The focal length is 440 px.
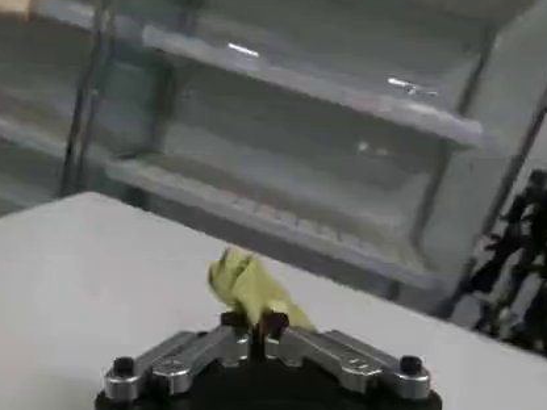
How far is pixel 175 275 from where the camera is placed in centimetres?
50.9

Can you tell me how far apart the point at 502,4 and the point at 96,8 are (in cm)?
100.7

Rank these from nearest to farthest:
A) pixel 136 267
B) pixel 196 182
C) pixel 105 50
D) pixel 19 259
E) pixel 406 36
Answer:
pixel 19 259
pixel 136 267
pixel 105 50
pixel 196 182
pixel 406 36

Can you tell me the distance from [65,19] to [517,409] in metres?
1.23

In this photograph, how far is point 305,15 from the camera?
142.7 cm

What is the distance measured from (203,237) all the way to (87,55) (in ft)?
2.00

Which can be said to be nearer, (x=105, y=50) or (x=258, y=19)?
(x=105, y=50)

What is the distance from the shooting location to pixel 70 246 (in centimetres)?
48.3

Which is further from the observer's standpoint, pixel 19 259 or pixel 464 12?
pixel 464 12

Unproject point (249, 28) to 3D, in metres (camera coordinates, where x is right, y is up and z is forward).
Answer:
(-0.085, 0.585, 1.443)

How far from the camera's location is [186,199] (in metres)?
1.12

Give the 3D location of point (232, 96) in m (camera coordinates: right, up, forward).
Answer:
(-0.143, 0.362, 1.450)

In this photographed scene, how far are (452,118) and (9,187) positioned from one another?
1.49 m

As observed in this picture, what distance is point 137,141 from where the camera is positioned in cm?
134.3

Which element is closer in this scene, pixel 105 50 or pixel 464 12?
pixel 105 50

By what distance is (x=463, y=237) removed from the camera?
1057 mm

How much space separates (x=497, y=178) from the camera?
99.0 centimetres

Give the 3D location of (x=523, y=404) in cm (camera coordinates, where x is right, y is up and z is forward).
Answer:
(27.1, -21.8, 49.8)

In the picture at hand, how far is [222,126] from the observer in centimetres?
146.9

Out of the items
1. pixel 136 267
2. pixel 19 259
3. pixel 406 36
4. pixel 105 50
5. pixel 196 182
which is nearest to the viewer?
pixel 19 259

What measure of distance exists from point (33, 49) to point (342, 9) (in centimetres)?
107.7

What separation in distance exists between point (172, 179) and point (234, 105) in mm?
403

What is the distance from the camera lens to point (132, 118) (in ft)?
4.09
